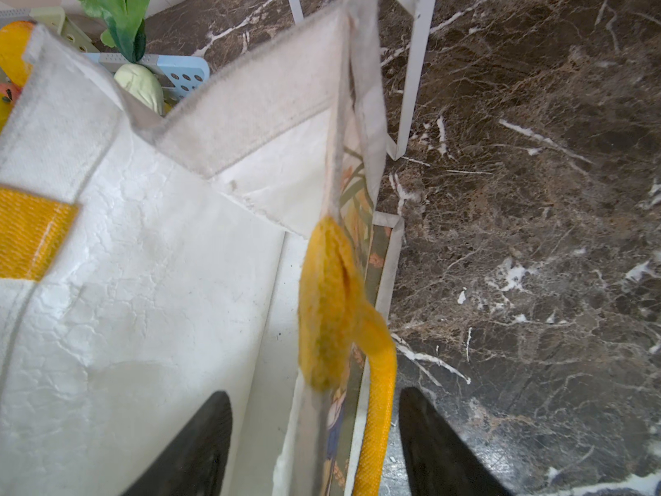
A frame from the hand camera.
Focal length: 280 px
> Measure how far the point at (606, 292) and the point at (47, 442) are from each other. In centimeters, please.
Roughly 39.9 centimeters.
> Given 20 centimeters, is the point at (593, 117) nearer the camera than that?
no
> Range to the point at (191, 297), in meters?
0.207 meters or so.
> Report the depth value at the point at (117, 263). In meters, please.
0.156 meters or so.
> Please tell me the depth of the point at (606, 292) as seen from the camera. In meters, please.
Its depth is about 0.249 meters.
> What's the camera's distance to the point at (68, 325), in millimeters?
Roughly 146 millimeters.
